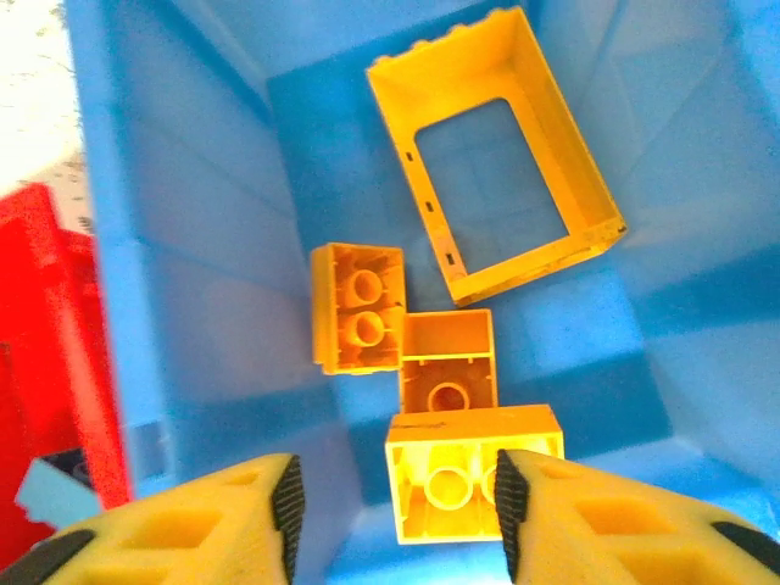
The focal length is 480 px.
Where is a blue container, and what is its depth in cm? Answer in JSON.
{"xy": [239, 146], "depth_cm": 18.0}
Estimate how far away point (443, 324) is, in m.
0.168
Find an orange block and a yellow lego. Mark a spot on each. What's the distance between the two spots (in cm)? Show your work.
Orange block: at (358, 295), depth: about 18.0 cm
Yellow lego: at (485, 61), depth: about 19.9 cm
Difference in the image plane: about 11.1 cm
Depth difference = 19.9 - 18.0 = 1.9 cm
Distance = sqrt(difference in the image plane^2 + depth difference^2) = sqrt(11.1^2 + 1.9^2) = 11.3 cm
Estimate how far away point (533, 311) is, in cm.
19.3
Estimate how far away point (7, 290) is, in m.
0.201
